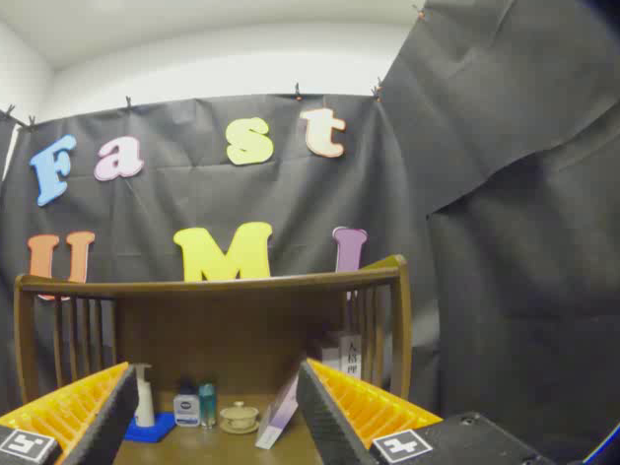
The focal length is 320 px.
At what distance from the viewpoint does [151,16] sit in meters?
1.69

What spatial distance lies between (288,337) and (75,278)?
33.30 inches

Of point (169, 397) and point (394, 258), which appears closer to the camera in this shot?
point (394, 258)

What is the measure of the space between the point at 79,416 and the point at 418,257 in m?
1.18

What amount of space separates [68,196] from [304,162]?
0.97m

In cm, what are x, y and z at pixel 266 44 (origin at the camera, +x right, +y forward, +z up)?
(-19.5, 188.9, 150.3)

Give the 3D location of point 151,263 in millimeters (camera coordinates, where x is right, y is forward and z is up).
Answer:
(-549, 1024, -123)

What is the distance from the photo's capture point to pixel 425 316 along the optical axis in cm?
106.8

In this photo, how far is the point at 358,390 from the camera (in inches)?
4.72

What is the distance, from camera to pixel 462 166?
0.96 meters

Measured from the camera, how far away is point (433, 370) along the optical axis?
3.184 feet

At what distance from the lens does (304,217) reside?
117.7 cm

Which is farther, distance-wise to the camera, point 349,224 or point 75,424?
point 349,224

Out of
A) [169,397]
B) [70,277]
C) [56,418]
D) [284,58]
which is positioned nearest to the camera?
[56,418]

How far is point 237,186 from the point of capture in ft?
3.83

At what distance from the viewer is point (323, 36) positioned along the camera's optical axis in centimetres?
195.6

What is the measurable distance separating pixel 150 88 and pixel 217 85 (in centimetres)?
45.8

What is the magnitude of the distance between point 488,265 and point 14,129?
2.12m

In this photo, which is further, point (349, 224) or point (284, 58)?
point (284, 58)

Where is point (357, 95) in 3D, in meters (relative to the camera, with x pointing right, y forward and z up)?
(0.275, 1.470, 0.772)

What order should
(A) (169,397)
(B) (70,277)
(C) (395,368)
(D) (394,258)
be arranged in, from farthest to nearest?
(B) (70,277) > (A) (169,397) > (D) (394,258) > (C) (395,368)

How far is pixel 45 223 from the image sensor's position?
3.195 feet

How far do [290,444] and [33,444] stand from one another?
622 mm
